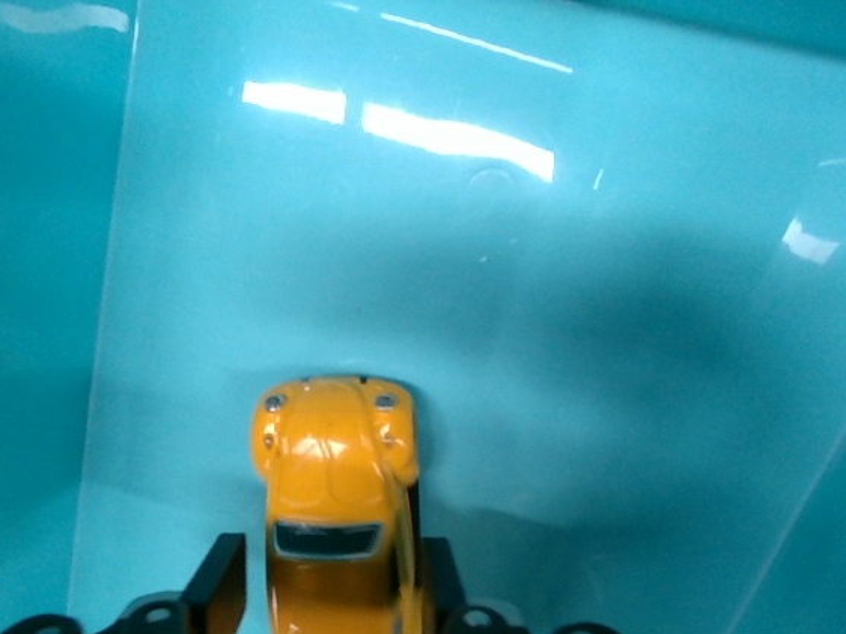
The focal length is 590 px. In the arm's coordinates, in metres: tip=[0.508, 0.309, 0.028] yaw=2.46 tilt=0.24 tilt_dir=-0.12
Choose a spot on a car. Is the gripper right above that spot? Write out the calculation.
Car: at (333, 526)
Going straight down, the gripper lands at: (332, 588)
Error right in the image ≈ 0.004 m
Error up in the image ≈ 0.025 m
Image right, in the arm's axes = (cos(yaw), sin(yaw)) = (cos(2.46), sin(2.46)) = (-0.777, 0.630)
Image up, in the arm's axes = (-sin(yaw), cos(yaw)) = (-0.630, -0.777)
Move = error right × image right + error up × image up = 0.004 × (-0.777, 0.630) + 0.025 × (-0.630, -0.777) = (-0.019, -0.017) m
Target = tip + move = (0.508, 0.309) + (-0.019, -0.017) = (0.489, 0.292) m
Length of the move = √((-0.019)² + (-0.017)²) = 0.025 m
Lined up (within 0.02 m)? 0.025 ≥ 0.02, so no
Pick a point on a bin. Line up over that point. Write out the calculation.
Bin: at (3, 300)
Going straight down, the gripper lands at: (332, 588)
Error right in the image ≈ -0.082 m
Error up in the image ≈ 0.082 m
Image right, in the arm's axes = (cos(yaw), sin(yaw)) = (cos(2.46), sin(2.46)) = (-0.777, 0.630)
Image up, in the arm's axes = (-sin(yaw), cos(yaw)) = (-0.630, -0.777)
Move = error right × image right + error up × image up = -0.082 × (-0.777, 0.630) + 0.082 × (-0.630, -0.777) = (0.012, -0.115) m
Target = tip + move = (0.508, 0.309) + (0.012, -0.115) = (0.520, 0.194) m
Length of the move = √(0.012² + (-0.115)²) = 0.116 m
Lined up before the move (within 0.02 m)? 0.116 ≥ 0.02, so no
